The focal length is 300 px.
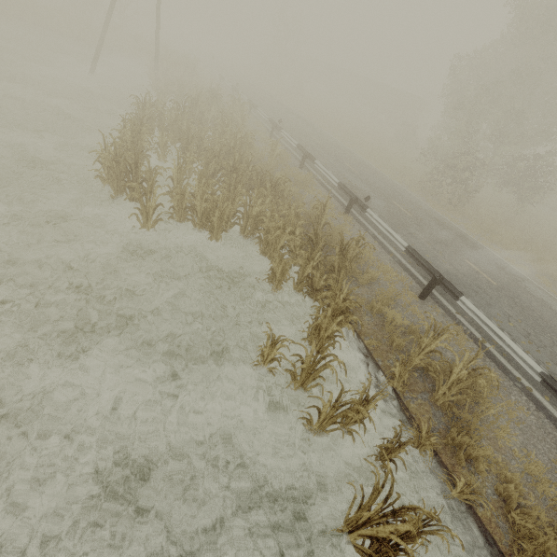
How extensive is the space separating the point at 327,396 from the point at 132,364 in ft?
12.8

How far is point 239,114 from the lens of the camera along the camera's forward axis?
52.1 ft

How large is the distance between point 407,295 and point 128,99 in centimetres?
1907

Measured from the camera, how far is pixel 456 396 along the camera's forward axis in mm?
5816

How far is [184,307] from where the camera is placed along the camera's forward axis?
274 inches

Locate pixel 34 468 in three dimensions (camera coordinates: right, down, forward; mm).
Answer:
(-3249, 2533, 4086)

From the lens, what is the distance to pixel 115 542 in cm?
379

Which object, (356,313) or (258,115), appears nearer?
(356,313)

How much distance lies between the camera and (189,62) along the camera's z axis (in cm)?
2622

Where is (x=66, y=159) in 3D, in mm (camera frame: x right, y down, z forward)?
(-7349, -4158, 10376)

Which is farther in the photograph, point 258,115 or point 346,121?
point 346,121

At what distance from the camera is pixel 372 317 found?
25.9ft

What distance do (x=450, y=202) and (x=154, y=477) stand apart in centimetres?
2080

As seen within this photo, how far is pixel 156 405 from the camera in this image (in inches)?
203

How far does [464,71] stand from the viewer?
73.5ft

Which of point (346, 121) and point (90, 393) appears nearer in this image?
point (90, 393)

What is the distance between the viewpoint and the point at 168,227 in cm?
913

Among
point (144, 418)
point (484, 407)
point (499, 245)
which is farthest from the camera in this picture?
point (499, 245)

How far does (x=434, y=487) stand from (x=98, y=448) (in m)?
5.55

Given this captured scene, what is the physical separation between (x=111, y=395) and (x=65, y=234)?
4.72m

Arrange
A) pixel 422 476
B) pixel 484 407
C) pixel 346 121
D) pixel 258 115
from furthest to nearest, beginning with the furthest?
1. pixel 346 121
2. pixel 258 115
3. pixel 484 407
4. pixel 422 476

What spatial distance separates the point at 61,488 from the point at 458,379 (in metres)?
6.60
